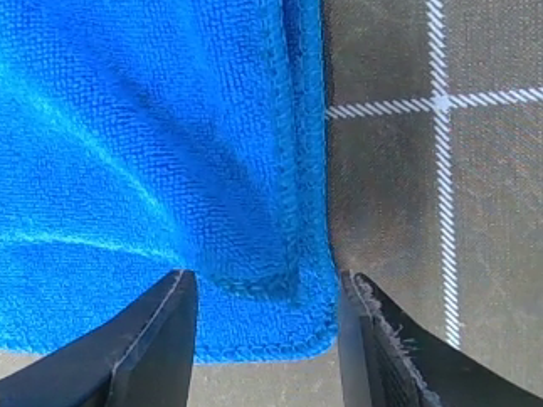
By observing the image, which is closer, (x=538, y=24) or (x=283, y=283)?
(x=538, y=24)

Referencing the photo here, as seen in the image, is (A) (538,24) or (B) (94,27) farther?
(B) (94,27)

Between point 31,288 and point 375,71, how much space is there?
0.382ft

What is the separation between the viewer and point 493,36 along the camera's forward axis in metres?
0.136

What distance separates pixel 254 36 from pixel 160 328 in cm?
7.1

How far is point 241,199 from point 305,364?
0.052 m

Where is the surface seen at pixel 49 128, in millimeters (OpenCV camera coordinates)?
(-56, -19, 167)

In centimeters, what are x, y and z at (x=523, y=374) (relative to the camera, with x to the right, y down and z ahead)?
(6.3, 4.3, 16.3)

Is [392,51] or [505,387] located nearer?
[505,387]

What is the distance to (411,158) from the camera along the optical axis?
0.492 feet

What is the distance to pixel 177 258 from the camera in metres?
0.170

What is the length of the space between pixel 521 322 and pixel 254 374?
0.239 ft

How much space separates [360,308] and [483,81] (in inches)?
2.22

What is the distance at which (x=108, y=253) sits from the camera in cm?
17.8

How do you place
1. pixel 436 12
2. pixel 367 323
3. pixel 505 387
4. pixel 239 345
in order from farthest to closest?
pixel 239 345 > pixel 436 12 > pixel 367 323 > pixel 505 387

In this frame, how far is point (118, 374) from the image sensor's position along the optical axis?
0.278 feet

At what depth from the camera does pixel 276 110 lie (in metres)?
0.150

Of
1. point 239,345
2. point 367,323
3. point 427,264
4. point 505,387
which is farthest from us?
point 239,345

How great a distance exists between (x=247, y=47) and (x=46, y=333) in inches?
4.21

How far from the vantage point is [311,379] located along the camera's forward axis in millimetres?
180

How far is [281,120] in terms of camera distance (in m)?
0.150

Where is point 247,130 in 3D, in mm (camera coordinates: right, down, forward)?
(-5, -17, 153)

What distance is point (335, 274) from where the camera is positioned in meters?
0.165
